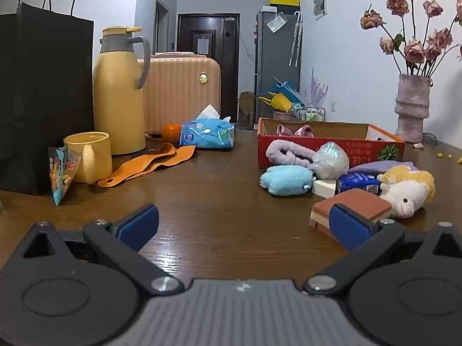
<question>After a horizontal flip of the picture, which one should I tell a viewer is the rightmost, the tissue pack or the yellow thermos?</question>
<answer>the yellow thermos</answer>
<question>Nudge the blue plush a little leftward in the picture: are the yellow thermos and the blue plush then further apart or closer together?</question>
<answer>closer together</answer>
<question>Splitting the image with a vertical line between the yellow mug and the orange located at column 171, row 130, is the orange located at column 171, row 130 in the right or left part?</question>
<answer>right</answer>
<question>In which direction, rightward or leftward from the camera, would a sideways sweep of the tissue pack bring it into contact with the yellow mug?</question>
<answer>leftward</answer>
<question>Would lifting the red cardboard box located at column 361, row 152 straight up in the picture leave it on the right side of the image?</question>
<answer>yes</answer>
<question>Suppose the orange located at column 171, row 130 is dragged straight away from the blue plush. Which way does it move in the camera's view, right or left?</question>
<answer>left</answer>
